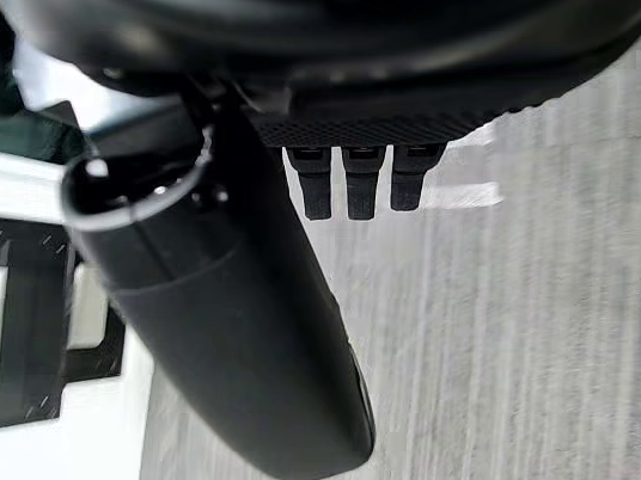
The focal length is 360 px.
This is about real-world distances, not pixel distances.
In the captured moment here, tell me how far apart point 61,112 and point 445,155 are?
0.710 meters

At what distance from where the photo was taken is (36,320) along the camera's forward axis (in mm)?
939

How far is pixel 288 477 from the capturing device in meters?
0.073

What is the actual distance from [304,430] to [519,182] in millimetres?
640

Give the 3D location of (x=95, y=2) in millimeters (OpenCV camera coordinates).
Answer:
(-24, -25, 40)

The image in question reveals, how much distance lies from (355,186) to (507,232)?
1.747ft

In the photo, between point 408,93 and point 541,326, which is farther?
point 541,326

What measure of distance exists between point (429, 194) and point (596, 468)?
501mm

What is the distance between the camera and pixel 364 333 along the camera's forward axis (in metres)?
0.775

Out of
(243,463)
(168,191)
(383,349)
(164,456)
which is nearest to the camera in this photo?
(168,191)

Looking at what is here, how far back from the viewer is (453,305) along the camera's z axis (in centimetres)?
64.7

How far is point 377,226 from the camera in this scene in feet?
2.563

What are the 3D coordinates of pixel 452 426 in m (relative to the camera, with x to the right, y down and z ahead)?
(0.235, 0.334, 0.625)

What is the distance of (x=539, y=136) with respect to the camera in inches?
22.76

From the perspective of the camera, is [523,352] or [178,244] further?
[523,352]

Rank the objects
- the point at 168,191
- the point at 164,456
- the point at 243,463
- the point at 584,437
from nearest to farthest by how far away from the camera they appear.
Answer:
the point at 168,191 < the point at 584,437 < the point at 243,463 < the point at 164,456

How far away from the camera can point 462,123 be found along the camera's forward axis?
75 millimetres

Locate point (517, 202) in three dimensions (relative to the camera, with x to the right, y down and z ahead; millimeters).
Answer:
(330, -63, 592)

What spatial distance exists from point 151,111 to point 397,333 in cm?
72.6

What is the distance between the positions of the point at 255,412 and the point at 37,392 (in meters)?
1.194

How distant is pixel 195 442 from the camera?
1.185 meters

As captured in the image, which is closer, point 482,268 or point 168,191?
point 168,191

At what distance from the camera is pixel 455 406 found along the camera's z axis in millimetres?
626
